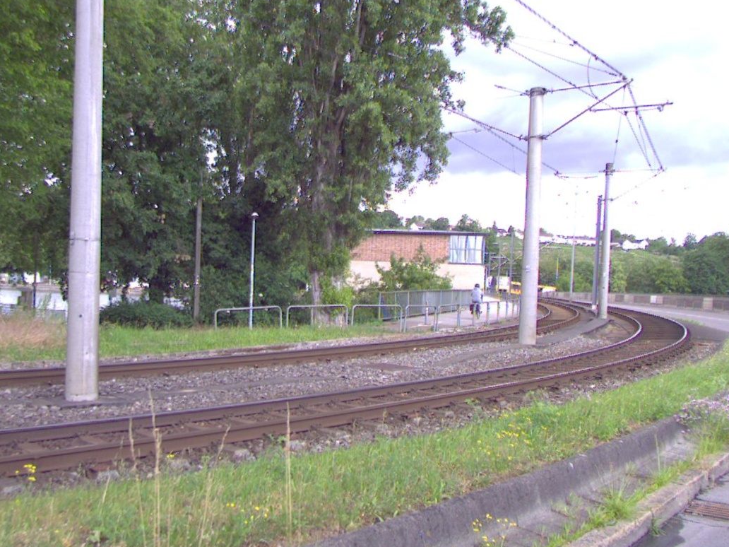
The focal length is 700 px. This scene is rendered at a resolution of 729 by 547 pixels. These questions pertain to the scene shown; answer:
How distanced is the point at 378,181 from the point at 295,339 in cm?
885

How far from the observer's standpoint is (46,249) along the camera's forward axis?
49138mm

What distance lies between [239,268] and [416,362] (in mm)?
13930

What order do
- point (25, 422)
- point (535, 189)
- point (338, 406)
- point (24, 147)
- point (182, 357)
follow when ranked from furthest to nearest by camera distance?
1. point (535, 189)
2. point (24, 147)
3. point (182, 357)
4. point (338, 406)
5. point (25, 422)

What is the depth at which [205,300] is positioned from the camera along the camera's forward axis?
25.9m

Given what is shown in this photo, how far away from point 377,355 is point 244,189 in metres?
14.2

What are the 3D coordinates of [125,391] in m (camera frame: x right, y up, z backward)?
(-3.31, -1.57, -9.34)

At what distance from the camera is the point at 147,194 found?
77.7 feet

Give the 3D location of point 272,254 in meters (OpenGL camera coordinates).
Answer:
(-3.81, 0.77, -28.48)

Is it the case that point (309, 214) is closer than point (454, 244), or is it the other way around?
point (309, 214)

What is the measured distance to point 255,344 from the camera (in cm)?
1629

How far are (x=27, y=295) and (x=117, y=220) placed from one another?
10.8 m

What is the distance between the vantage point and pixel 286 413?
8.54m

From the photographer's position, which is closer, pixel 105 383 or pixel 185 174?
pixel 105 383

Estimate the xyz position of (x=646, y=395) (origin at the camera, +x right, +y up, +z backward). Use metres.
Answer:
(3.28, -1.39, -8.71)

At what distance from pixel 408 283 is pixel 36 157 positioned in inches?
964

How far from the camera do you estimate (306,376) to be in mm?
11589

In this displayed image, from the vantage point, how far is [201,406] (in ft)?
26.5

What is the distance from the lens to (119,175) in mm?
24420

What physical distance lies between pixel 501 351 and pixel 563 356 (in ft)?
4.51

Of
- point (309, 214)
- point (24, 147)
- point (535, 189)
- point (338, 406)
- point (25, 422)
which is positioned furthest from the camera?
point (309, 214)

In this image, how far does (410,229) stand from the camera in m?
58.4

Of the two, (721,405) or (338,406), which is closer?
(721,405)
